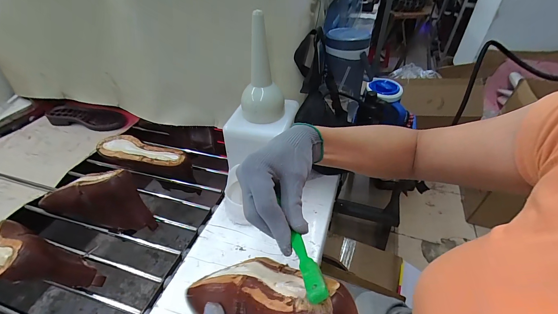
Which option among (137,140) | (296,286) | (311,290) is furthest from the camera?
(137,140)

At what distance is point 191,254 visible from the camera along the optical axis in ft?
1.601

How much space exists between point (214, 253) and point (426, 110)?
113.0cm

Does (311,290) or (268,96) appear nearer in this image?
(311,290)

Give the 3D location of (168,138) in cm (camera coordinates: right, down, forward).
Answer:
(-35.0, -6.0, 82.7)

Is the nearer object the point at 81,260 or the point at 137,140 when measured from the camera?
the point at 81,260

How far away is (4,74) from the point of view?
0.868 m

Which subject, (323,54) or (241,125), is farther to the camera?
(323,54)

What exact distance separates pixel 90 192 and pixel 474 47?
238.6cm

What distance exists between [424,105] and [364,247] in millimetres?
696

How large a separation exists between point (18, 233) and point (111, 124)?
44.4 centimetres

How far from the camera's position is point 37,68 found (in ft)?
2.657

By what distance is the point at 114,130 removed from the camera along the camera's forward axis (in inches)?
32.89

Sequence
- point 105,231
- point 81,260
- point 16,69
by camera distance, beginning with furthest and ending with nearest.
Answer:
point 16,69, point 105,231, point 81,260

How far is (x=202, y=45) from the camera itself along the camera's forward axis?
554 millimetres

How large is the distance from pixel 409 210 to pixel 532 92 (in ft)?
2.739

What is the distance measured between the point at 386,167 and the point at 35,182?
85.2 centimetres

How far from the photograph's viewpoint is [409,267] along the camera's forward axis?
1.010 metres

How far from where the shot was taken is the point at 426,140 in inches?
14.06

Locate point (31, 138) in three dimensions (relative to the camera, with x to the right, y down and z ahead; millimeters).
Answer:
(-783, -60, 829)

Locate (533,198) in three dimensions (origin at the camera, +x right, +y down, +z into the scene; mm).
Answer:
(212, 35, 217)

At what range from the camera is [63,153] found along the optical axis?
0.779 metres

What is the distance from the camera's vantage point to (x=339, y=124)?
0.625m
